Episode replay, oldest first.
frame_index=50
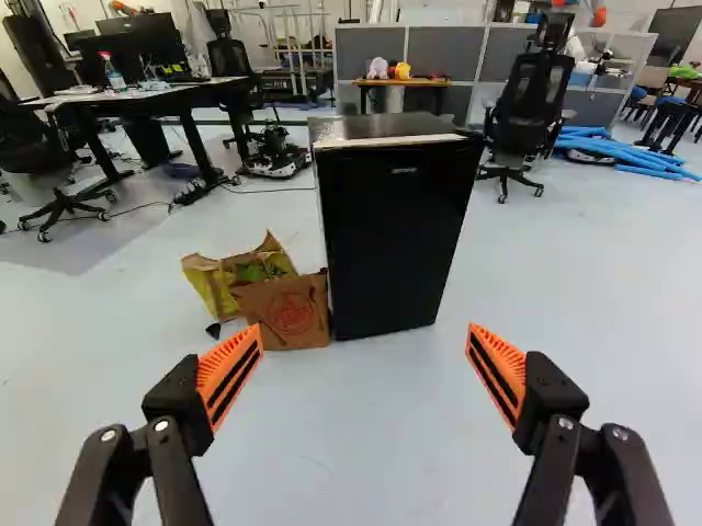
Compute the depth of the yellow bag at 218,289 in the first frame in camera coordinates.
Depth: 118.6 centimeters.
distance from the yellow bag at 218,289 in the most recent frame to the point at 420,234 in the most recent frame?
They're about 92.8 centimeters apart.
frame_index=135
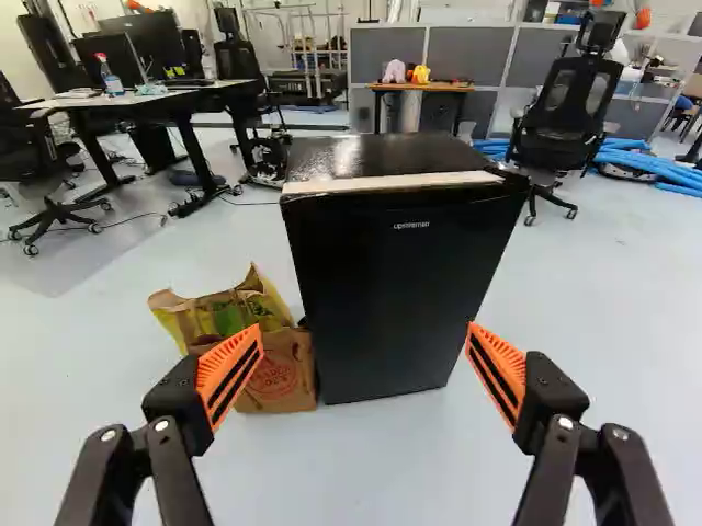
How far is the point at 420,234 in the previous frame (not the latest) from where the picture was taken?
Roughly 84.5 centimeters from the viewpoint.
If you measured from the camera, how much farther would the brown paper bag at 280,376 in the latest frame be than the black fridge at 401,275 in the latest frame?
Roughly 29.2 centimeters farther from the camera.
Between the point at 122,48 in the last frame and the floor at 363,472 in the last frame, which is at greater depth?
The point at 122,48 in the last frame, I'd say.
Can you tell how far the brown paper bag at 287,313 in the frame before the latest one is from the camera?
That's 104.1 centimeters.
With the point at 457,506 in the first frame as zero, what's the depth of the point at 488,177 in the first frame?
By about 165.0 centimeters.
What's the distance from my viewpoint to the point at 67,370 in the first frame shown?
I'd say 103.0 centimeters.
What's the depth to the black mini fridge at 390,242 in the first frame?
The black mini fridge at 390,242 in the first frame sits about 84.1 centimeters away.
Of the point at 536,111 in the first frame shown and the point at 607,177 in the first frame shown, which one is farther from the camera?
The point at 607,177 in the first frame shown, I'd say.
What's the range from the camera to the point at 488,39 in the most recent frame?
238.7 centimeters.
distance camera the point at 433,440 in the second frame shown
Around 85.6 centimeters.
